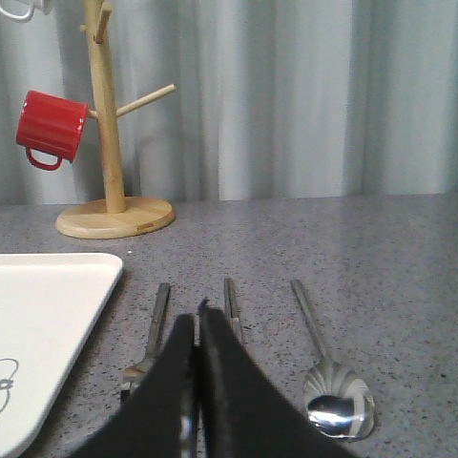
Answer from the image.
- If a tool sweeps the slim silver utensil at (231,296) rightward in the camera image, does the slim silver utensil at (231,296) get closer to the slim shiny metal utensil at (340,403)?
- yes
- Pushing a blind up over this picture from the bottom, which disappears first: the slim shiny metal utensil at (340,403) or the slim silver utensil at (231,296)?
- the slim shiny metal utensil
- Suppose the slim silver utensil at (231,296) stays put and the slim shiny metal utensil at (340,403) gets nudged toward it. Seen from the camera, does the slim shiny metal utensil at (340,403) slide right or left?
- left
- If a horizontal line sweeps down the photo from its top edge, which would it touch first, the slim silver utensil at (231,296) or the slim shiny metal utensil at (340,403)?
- the slim silver utensil
